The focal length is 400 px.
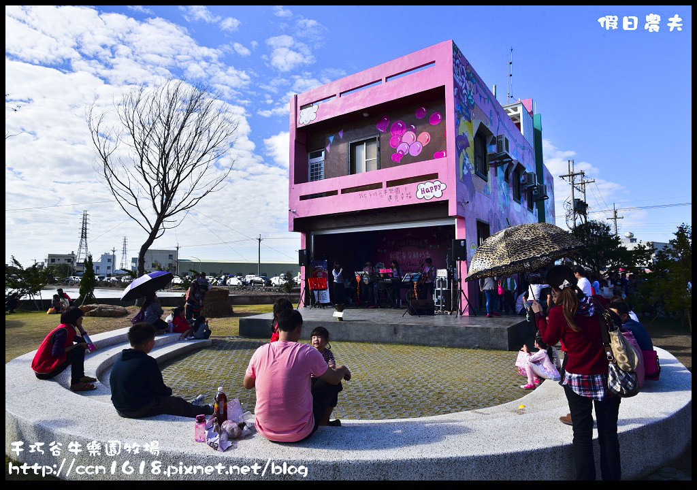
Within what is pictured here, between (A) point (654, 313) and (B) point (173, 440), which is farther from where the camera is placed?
(A) point (654, 313)

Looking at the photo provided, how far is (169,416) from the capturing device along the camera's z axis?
408 cm

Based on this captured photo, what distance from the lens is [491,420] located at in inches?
157

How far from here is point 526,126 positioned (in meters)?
24.0

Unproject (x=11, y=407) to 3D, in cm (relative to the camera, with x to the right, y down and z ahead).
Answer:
(-355, 171, 426)

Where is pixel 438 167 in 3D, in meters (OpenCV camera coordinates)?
(3.09, -2.67, 13.97)

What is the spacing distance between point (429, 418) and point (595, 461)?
1.60 meters

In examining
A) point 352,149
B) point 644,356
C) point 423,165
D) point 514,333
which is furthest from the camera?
point 352,149

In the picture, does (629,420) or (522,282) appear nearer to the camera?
(629,420)

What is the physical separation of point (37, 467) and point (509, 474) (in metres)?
4.06

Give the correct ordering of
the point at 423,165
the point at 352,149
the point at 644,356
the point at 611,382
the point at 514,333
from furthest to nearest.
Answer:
1. the point at 352,149
2. the point at 423,165
3. the point at 514,333
4. the point at 644,356
5. the point at 611,382

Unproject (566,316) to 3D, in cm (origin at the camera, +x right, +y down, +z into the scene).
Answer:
(179, 58, 331)

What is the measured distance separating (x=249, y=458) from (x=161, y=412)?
5.10 ft

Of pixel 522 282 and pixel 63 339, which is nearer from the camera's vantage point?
pixel 63 339

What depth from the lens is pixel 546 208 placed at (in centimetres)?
2964

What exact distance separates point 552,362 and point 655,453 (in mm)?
2518

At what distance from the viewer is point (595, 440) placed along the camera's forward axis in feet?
11.1

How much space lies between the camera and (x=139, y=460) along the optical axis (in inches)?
127

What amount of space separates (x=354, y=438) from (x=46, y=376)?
15.4 ft

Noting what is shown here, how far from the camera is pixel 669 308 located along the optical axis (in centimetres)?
1312

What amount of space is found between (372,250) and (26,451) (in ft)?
55.4

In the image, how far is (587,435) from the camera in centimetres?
319

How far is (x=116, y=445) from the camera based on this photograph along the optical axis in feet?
10.9
